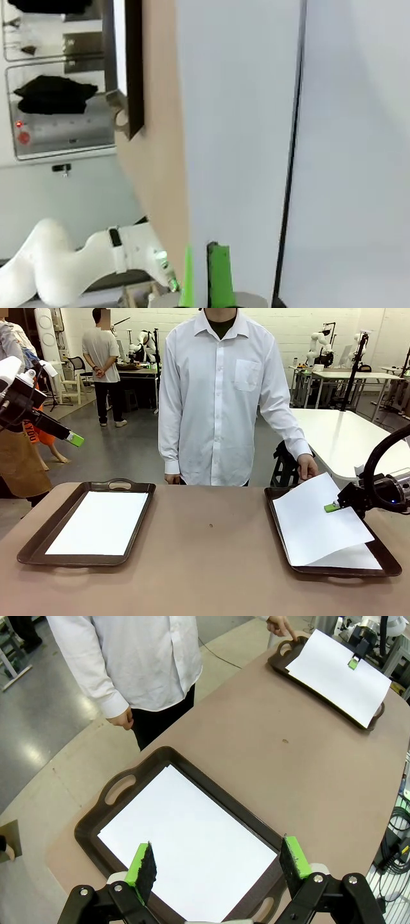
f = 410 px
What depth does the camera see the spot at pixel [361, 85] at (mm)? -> 193
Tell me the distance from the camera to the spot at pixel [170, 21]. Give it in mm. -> 499
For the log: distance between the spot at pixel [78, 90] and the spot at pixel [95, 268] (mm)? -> 3555
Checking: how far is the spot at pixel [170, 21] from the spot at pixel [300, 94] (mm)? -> 302
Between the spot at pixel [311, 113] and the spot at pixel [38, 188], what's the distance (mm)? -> 4814
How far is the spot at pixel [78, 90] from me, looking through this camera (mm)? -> 4205
